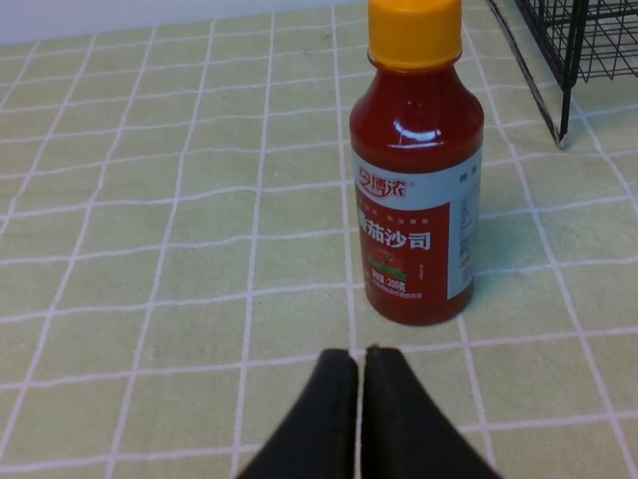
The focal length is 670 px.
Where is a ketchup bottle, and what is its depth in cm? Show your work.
Pixel: (417, 119)
Edge pixels: (351, 139), (481, 139)
Apparent size = 481 - 351 = 130 px
Real size ~ 4.7 cm
Distance = focal length * real size / apparent size = 670 * 4.7 / 130 = 24.2 cm
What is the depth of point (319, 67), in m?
0.477
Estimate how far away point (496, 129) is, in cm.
39.7
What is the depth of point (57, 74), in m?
0.505
